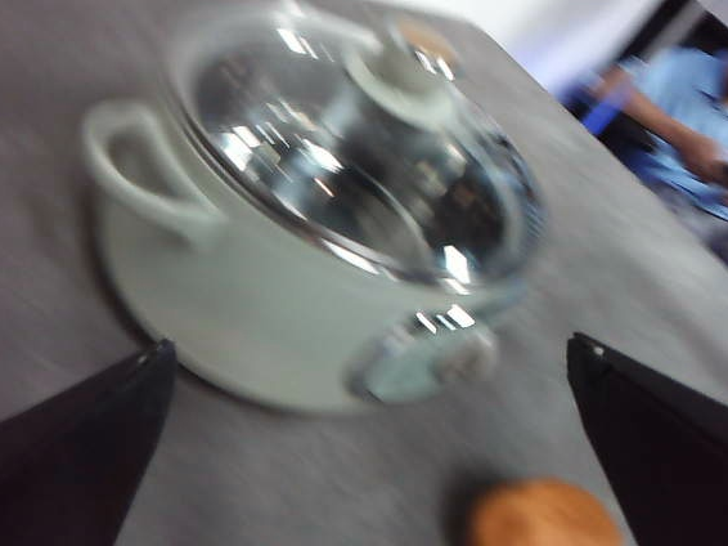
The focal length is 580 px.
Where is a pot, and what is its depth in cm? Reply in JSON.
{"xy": [274, 274], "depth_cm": 25.2}
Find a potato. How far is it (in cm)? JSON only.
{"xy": [543, 515], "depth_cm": 31.9}
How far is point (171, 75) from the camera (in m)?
0.276
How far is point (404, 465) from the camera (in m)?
0.354
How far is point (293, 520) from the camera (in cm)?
29.8
